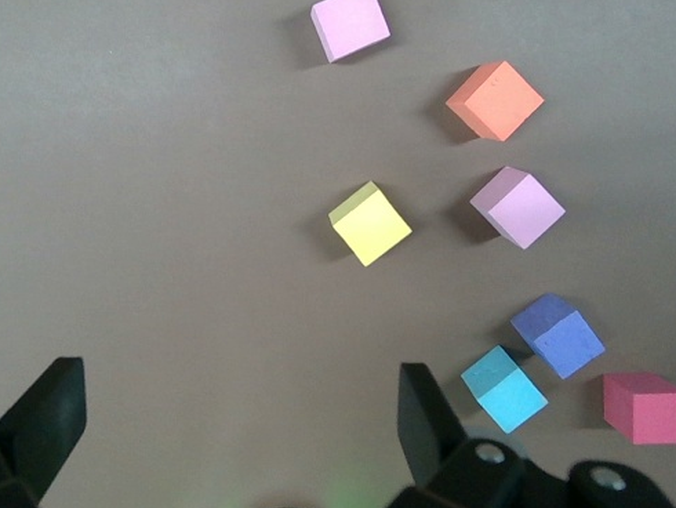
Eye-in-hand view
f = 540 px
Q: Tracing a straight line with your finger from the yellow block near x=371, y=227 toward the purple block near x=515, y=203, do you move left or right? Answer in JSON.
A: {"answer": "right"}
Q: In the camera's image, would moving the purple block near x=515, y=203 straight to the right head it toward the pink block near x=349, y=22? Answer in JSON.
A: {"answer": "no"}
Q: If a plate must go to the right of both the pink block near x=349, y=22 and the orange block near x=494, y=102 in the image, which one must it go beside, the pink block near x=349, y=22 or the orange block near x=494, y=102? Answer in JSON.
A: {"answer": "the orange block"}
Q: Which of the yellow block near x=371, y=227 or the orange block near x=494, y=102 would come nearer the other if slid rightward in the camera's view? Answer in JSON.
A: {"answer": "the yellow block"}
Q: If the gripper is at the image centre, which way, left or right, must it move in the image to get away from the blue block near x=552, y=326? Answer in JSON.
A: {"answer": "left"}
